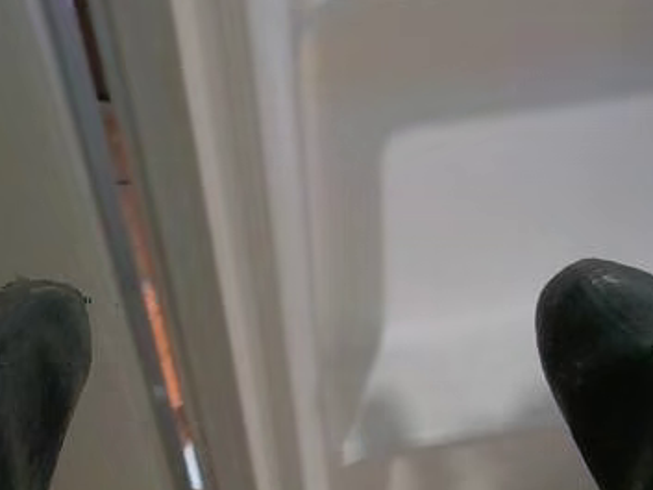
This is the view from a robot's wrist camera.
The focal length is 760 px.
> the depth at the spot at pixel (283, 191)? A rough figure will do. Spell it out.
Twenty-three centimetres.
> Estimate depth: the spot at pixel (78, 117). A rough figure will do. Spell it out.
Thirty centimetres.
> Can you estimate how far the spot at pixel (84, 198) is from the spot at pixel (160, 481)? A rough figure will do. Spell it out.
Twenty centimetres.
